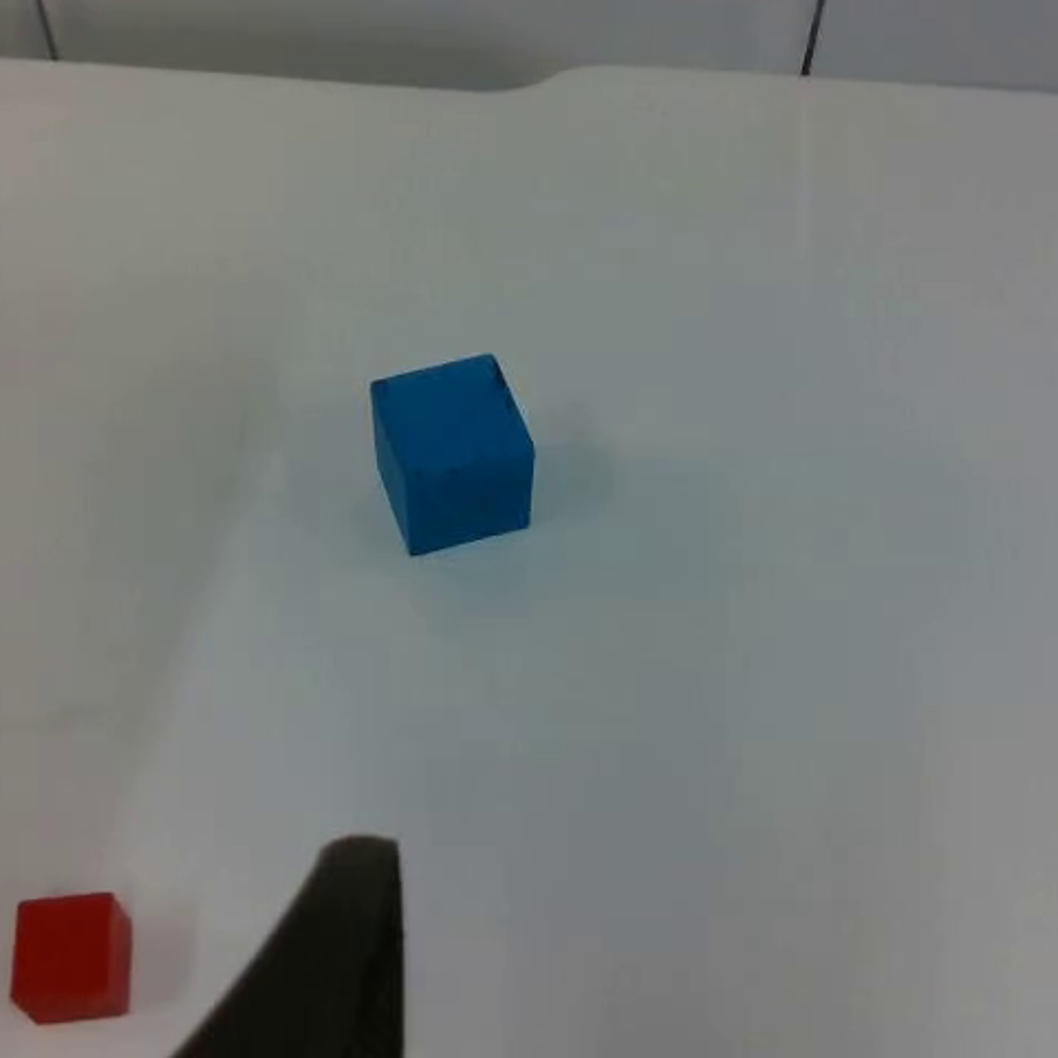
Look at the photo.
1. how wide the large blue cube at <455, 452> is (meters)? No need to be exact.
0.06 m
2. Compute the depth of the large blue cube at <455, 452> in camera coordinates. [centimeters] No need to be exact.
48 cm
